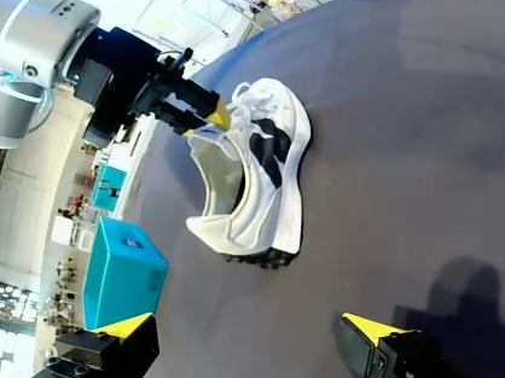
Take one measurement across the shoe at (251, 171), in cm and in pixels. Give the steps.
Real size ≈ 12.6 cm
Endpoints: (198, 166), (298, 176)
Size in the image = √((298 − 198)² + (176 − 166)²) = 100 px
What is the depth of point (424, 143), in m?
0.20
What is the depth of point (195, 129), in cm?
29.0
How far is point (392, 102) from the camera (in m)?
0.24
